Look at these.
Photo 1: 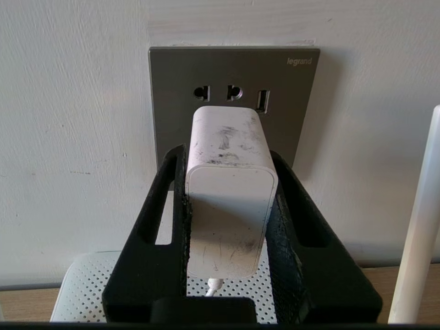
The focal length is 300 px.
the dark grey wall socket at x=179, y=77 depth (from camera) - 156 millimetres
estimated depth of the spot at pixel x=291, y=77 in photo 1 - 164 millimetres
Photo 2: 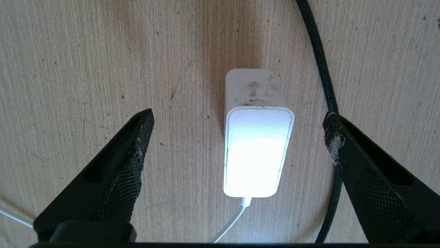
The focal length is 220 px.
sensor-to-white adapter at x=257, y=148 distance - 99 millimetres
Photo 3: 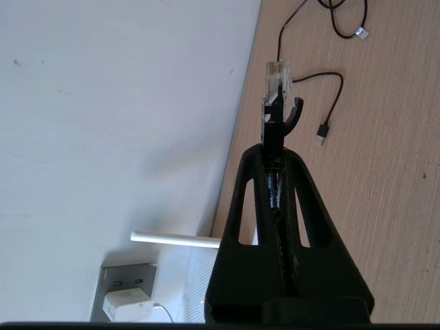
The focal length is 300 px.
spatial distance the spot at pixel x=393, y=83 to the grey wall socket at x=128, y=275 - 456 millimetres
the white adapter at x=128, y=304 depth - 419 millimetres
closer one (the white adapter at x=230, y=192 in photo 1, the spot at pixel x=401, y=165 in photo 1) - The white adapter at x=230, y=192 in photo 1
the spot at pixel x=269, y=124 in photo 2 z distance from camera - 93 millimetres
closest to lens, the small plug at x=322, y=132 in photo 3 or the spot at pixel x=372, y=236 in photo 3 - The spot at pixel x=372, y=236 in photo 3
